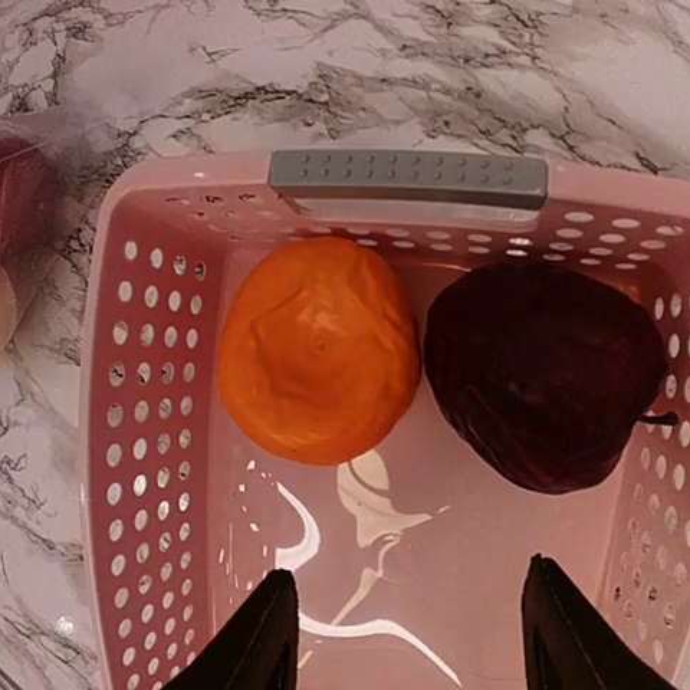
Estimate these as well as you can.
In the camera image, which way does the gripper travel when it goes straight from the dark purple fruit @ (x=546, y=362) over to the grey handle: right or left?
left

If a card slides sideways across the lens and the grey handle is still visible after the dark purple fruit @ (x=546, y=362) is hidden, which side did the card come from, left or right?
right

